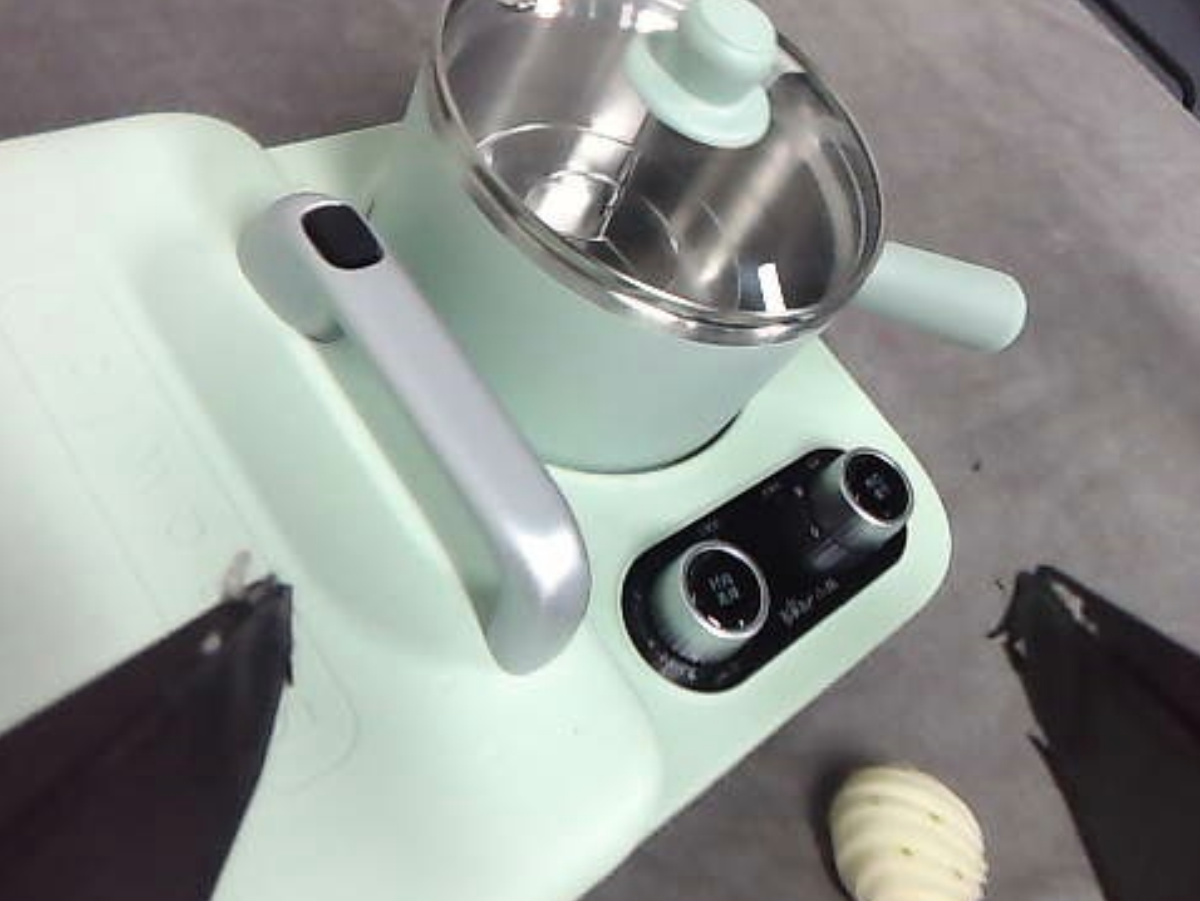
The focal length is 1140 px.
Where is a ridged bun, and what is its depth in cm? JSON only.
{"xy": [912, 847], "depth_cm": 38.7}
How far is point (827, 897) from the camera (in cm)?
39.4
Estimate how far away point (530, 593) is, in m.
0.274
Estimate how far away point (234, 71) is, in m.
0.488
